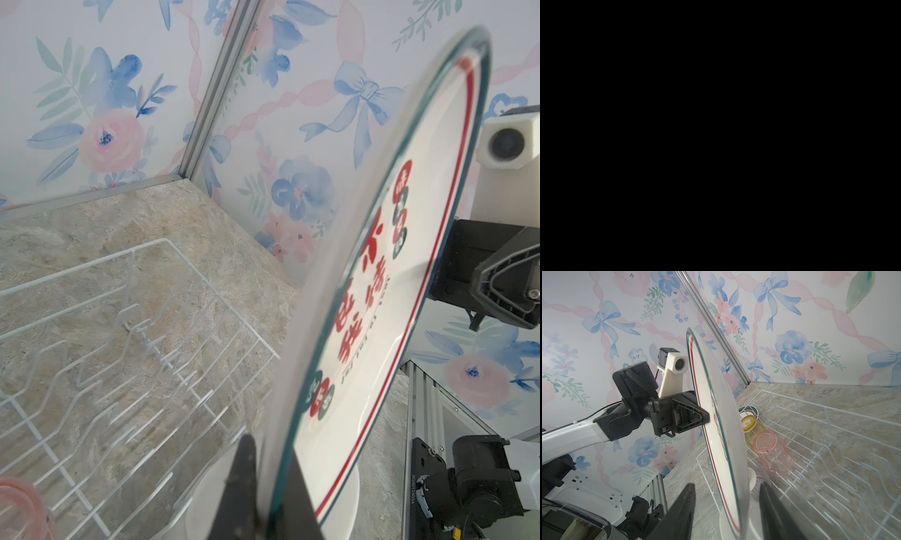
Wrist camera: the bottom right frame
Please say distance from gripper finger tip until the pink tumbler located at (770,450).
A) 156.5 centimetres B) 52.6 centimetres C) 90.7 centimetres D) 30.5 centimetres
D
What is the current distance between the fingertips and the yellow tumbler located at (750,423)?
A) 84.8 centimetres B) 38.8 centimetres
B
